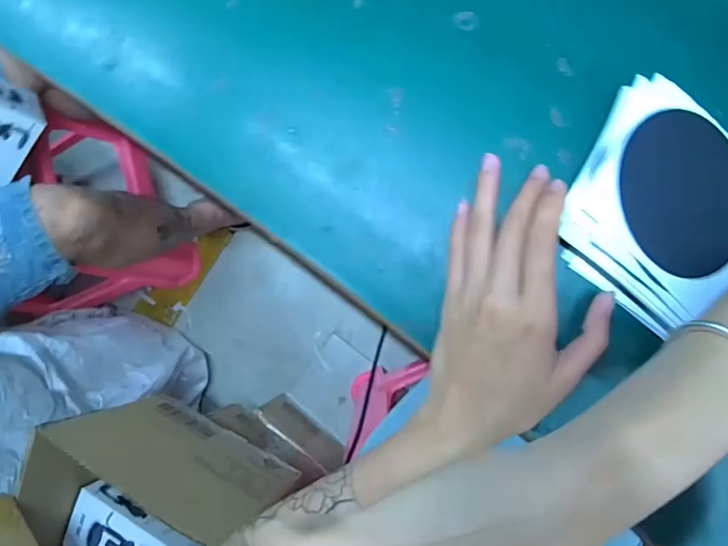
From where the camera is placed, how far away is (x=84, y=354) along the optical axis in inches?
28.18

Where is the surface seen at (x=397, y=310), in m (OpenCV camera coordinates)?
(0.020, 0.022, 0.316)

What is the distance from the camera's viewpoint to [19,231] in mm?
566

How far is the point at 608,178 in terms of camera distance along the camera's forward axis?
278 mm

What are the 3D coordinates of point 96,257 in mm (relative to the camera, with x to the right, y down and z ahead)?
(-371, -23, 677)

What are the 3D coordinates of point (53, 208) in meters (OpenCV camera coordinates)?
(-0.387, -0.086, 0.585)

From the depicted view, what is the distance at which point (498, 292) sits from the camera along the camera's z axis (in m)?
0.268

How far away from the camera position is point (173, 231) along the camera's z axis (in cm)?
81.6

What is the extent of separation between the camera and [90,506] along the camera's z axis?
0.596 metres

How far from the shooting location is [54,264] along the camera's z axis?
1.972ft

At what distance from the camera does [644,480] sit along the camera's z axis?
0.441 ft

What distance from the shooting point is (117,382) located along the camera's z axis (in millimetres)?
747
